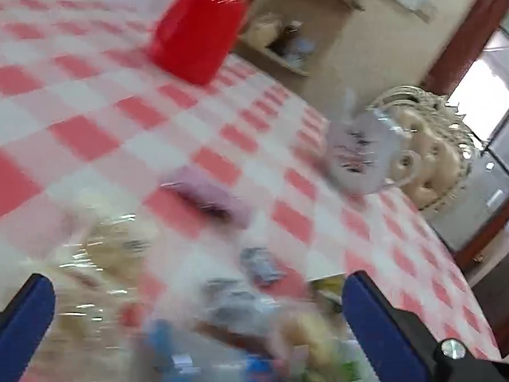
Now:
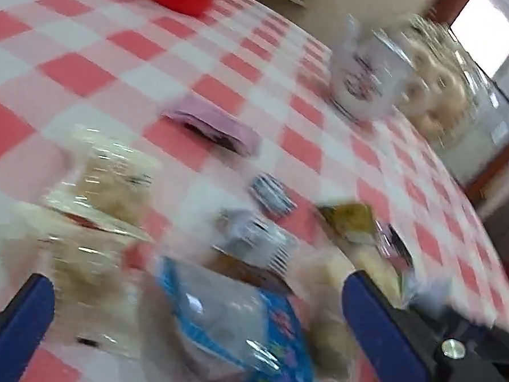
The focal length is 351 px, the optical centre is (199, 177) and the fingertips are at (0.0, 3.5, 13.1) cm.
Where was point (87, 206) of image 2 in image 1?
[87, 266]
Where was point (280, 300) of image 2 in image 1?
[262, 364]
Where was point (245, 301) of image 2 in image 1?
[230, 361]
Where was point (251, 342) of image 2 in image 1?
out of view
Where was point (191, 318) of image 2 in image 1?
[178, 374]
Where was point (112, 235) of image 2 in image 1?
[110, 295]
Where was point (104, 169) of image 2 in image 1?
[105, 232]
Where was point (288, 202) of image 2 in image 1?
[276, 274]
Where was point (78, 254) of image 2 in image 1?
[77, 309]
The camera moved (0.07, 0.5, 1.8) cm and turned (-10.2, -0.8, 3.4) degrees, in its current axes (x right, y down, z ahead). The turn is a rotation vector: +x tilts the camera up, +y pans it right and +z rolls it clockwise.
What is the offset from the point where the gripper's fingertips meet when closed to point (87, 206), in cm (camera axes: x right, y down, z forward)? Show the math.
Same point in image 1: (87, 266)
Lens distortion: too large to triangulate
Depth by eye ≈ 17.8 cm
Right of the camera ≈ -5.9 cm
Down from the camera ≈ 1.5 cm
Offset = (right, down, depth) - fingertips = (-5.9, 1.5, 17.8) - (0.0, 3.5, 13.1) = (-5.9, -2.0, 4.7) cm
Between the fingers? no
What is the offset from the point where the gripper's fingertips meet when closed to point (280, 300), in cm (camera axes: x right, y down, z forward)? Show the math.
Same point in image 1: (262, 364)
Lens distortion: too large to triangulate
Depth by eye ≈ 17.6 cm
Right of the camera ≈ 4.3 cm
Down from the camera ≈ 6.6 cm
Offset = (right, down, depth) - fingertips = (4.3, 6.6, 17.6) - (0.0, 3.5, 13.1) = (4.3, 3.1, 4.5) cm
Between the fingers? no
